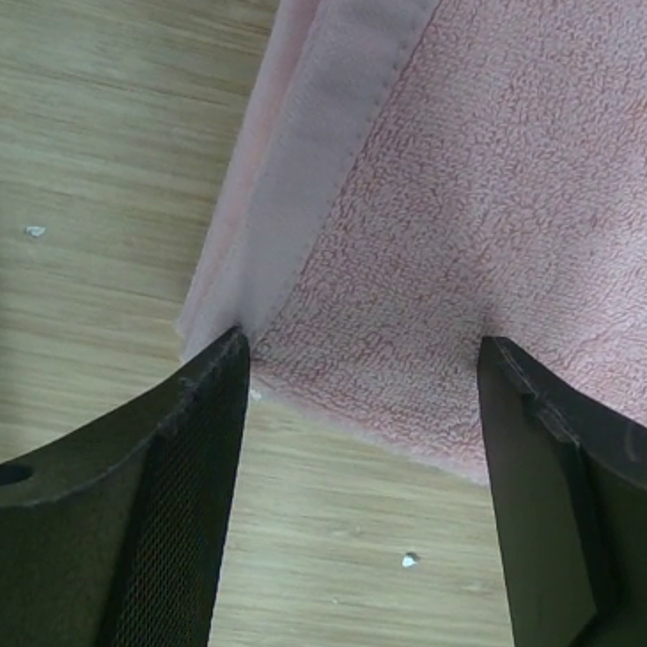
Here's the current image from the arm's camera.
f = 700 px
Q1. The pink towel at x=601, y=98 closer than 150mm to the fingertips?
[a] No [b] Yes
A1. [b] Yes

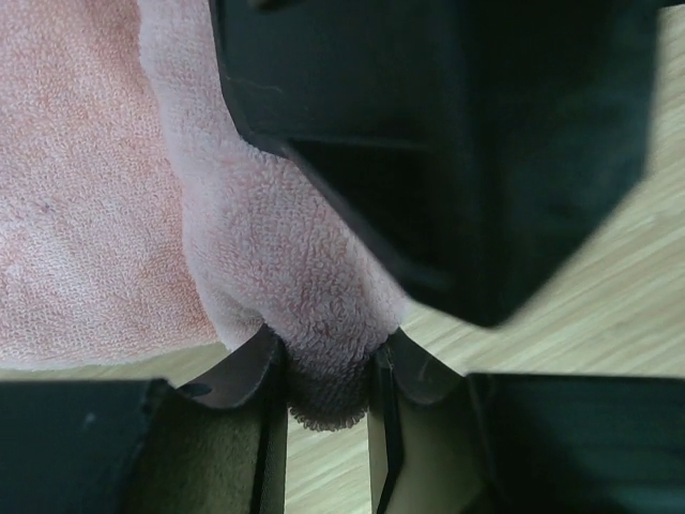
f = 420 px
Q2. The towel at x=155, y=236 closer than 50mm to the fingertips?
[a] Yes [b] No
A2. [b] No

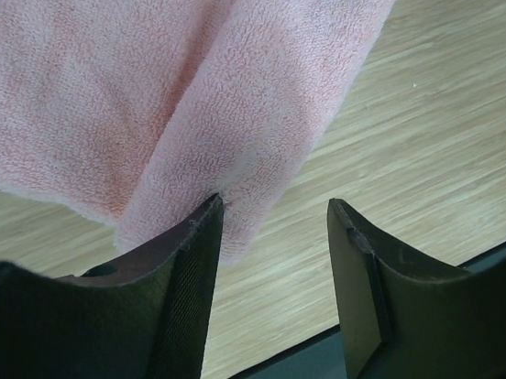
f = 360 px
Q3. The pink towel at x=170, y=72 closer than 50mm to the fingertips?
[a] No [b] Yes
A3. [a] No

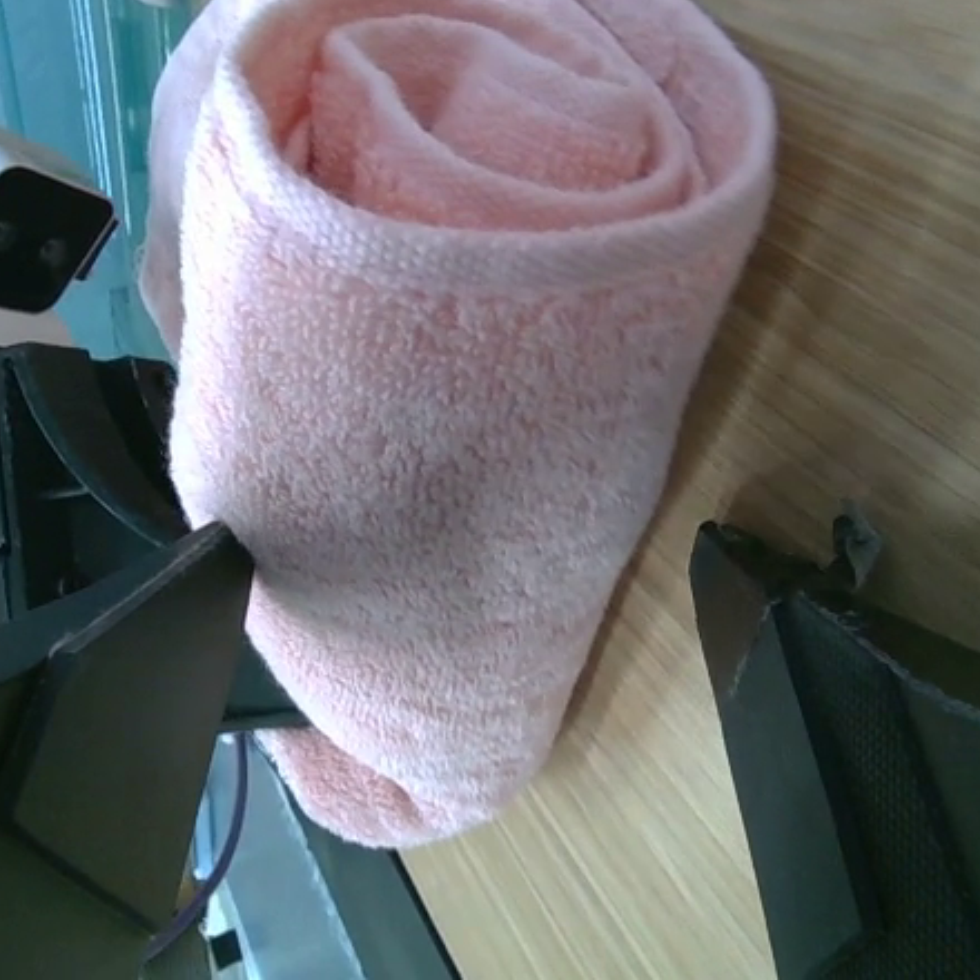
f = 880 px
Q4. The towel at x=464, y=157 closer than 30mm to the fingertips?
[a] No [b] Yes
A4. [a] No

